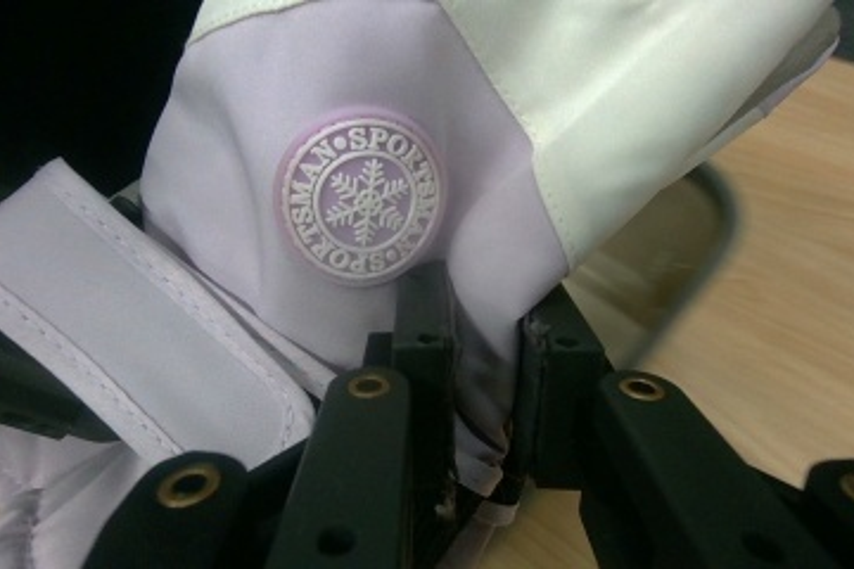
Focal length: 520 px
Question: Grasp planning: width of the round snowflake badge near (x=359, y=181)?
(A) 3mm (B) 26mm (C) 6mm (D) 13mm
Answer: (B)

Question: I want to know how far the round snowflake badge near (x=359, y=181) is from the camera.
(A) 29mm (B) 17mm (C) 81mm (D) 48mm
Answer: (C)

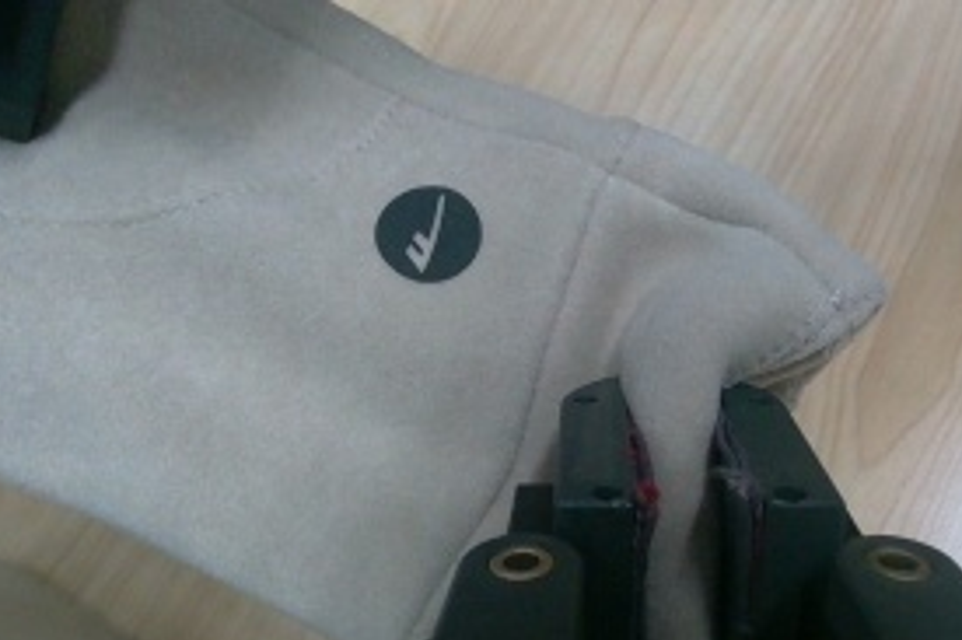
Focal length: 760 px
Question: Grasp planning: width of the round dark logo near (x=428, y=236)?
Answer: 21mm

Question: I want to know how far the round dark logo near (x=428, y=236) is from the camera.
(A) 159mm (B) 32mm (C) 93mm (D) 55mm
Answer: (A)

